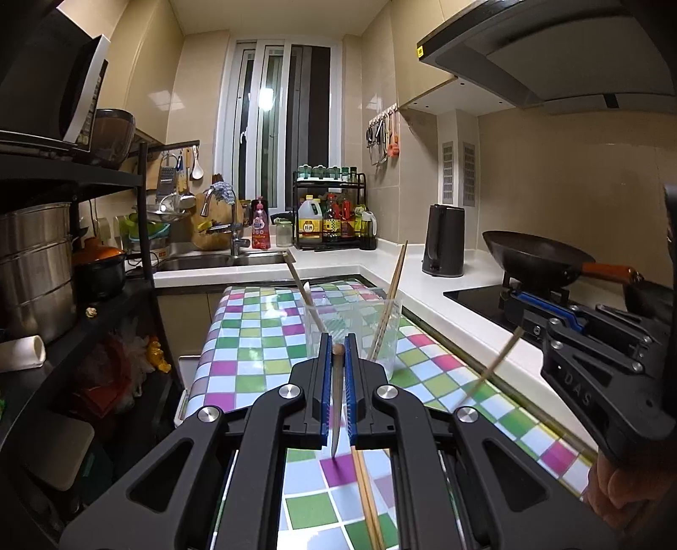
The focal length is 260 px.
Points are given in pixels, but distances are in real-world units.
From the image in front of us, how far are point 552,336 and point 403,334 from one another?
47.8 centimetres

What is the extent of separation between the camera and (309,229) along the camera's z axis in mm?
1329

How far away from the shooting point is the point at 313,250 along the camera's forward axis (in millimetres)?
1320

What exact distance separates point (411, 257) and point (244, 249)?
86.1 centimetres

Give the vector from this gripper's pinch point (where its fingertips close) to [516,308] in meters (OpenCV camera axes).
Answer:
(0.118, -0.013, 0.013)

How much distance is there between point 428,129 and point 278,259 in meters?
1.004

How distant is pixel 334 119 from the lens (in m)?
1.439

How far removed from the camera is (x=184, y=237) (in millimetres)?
1283

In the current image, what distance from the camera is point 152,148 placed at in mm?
1101

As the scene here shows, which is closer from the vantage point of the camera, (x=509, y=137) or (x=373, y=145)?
(x=509, y=137)

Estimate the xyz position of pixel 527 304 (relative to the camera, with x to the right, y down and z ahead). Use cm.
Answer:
(12.2, 1.9, 13.6)

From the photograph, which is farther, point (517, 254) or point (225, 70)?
point (225, 70)

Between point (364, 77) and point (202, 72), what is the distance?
3.382ft

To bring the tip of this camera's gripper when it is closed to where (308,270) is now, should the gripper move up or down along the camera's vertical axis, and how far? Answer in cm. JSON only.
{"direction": "up", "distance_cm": 5.3}

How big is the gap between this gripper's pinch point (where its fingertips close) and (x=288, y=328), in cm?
49.2

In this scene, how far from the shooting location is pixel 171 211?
111.7cm

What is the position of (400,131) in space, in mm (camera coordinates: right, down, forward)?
(275, -652, 1030)

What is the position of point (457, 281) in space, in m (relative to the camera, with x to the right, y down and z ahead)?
(0.390, 0.020, 0.799)

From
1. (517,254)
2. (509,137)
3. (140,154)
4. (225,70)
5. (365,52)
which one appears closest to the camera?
(517,254)

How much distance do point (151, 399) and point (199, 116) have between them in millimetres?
1461

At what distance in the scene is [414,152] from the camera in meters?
1.073

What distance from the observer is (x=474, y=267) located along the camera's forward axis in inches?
39.68

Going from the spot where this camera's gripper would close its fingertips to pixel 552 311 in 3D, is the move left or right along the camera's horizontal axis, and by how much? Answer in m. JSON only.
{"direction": "right", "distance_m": 0.140}

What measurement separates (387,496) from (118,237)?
1.473 meters

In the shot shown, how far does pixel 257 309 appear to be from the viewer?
696 mm

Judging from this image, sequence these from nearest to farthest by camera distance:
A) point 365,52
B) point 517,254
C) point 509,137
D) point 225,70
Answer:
1. point 517,254
2. point 509,137
3. point 225,70
4. point 365,52
